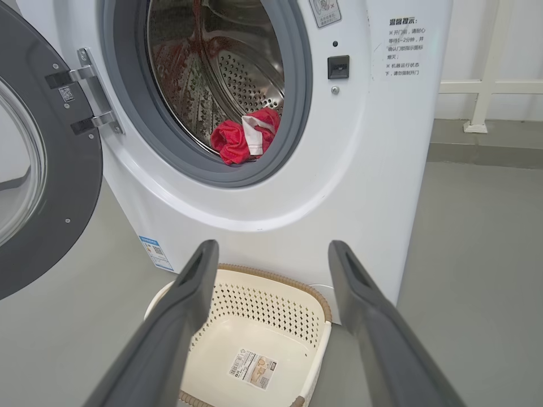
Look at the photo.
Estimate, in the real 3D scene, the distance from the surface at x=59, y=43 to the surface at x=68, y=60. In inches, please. 1.0 in
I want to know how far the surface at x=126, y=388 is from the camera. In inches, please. 2.1 in
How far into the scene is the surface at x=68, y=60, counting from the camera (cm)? 46.7 cm
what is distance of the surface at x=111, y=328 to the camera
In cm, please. 64.7 cm
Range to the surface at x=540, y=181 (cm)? 90.5 cm
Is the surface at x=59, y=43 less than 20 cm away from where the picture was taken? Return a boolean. false
